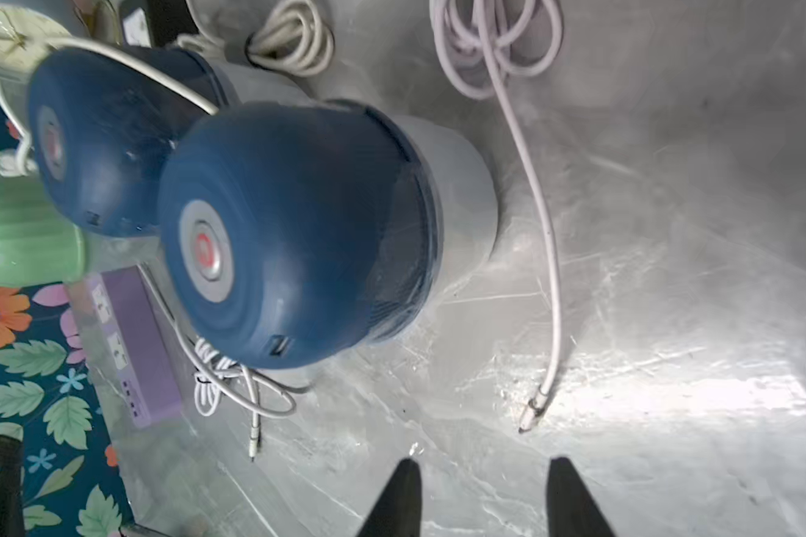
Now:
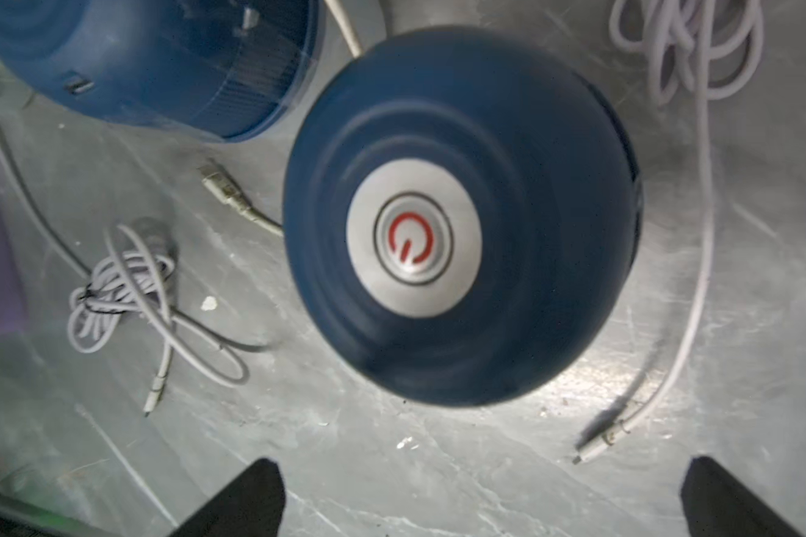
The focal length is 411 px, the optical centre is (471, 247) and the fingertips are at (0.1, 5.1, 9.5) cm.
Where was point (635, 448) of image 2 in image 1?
[585, 415]
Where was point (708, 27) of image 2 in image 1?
[483, 23]
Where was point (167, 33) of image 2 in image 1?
[125, 172]
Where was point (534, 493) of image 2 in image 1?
[519, 478]
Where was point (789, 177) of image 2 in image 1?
[623, 115]
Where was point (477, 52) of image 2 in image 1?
[229, 125]
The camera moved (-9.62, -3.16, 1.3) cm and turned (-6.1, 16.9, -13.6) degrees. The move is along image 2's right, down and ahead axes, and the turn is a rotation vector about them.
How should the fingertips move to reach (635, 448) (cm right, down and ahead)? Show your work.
Same point in image 1: (585, 415)
Lens distortion: small
With the camera's turn undone = (585, 415) rotated by (6.1, -16.9, 13.6) degrees = (425, 369)
Shift in x = 425 - 635 = -210 px
Pixels from centre = 425 - 471 = -46 px
Depth = (focal length · move right - pixels from centre · move ahead) / shift = (411 · (-9.62) - (-46) · 1.3) / (-210) = (-3953.82 - (-59.8)) / (-210) = -3894.02 / (-210) = 18.5 cm
Right of the camera ≈ 7.4 cm
Down from the camera ≈ 8.5 cm
From the fingertips = (right, down, depth) - fingertips = (7.4, 8.5, 18.5) - (0.1, 5.1, 9.5) = (7.3, 3.4, 9.0) cm
Would the fingertips close on that exact spot? no
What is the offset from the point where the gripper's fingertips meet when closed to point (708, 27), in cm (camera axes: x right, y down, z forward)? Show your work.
Same point in image 1: (483, 23)
Lens distortion: small
With the camera's turn undone = (483, 23) rotated by (6.1, -16.9, 13.6) degrees = (421, -47)
Shift in x = 421 - 708 = -287 px
Pixels from centre = 421 - 471 = -50 px
Depth = (focal length · move right - pixels from centre · move ahead) / shift = (411 · (-9.62) - (-50) · 1.3) / (-287) = (-3953.82 - (-65)) / (-287) = -3888.82 / (-287) = 13.5 cm
Right of the camera ≈ 7.8 cm
Down from the camera ≈ -6.7 cm
From the fingertips = (right, down, depth) - fingertips = (7.8, -6.7, 13.5) - (0.1, 5.1, 9.5) = (7.7, -11.8, 4.0) cm
Would the fingertips close on that exact spot? no
